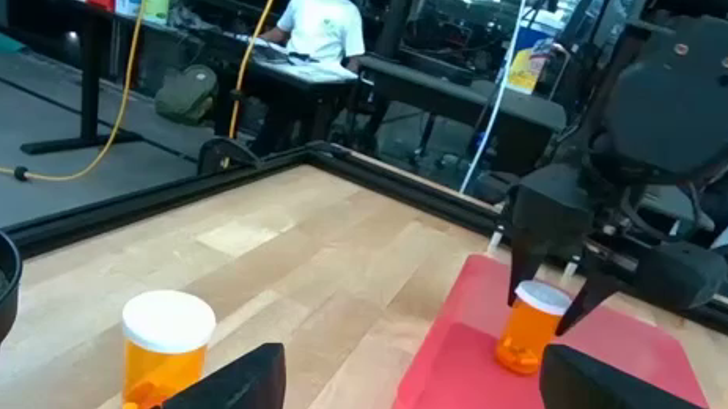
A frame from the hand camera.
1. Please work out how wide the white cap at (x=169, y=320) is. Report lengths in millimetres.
about 44 millimetres
